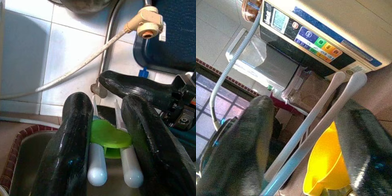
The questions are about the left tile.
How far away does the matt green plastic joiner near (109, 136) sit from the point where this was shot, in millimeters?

83 mm

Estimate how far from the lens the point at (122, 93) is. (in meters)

0.152 m

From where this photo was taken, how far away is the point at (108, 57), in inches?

20.8 in

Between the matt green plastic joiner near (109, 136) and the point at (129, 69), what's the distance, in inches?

20.0 in

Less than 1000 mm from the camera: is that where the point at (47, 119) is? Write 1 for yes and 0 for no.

1

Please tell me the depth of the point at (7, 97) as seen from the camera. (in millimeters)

458 mm

